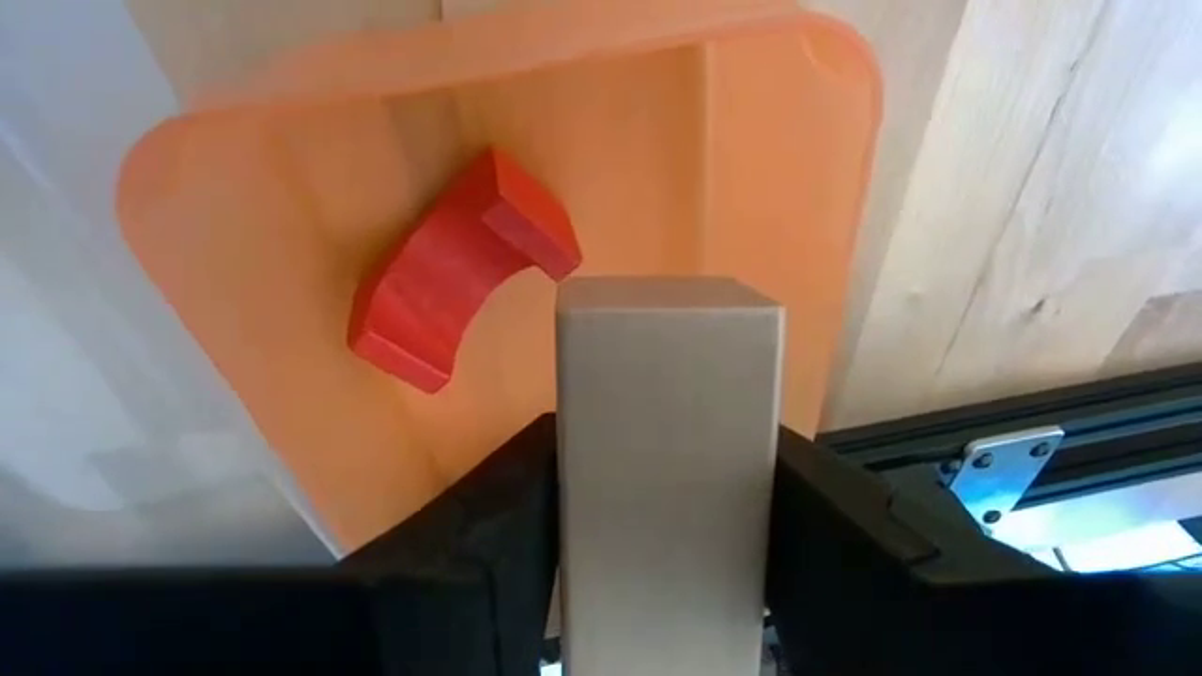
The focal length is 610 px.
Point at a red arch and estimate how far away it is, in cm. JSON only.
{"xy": [461, 263], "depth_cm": 16.8}
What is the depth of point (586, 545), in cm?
8.5
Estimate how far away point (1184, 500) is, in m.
0.397
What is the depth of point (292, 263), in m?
0.173
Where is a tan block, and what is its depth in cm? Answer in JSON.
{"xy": [669, 376], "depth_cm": 7.9}
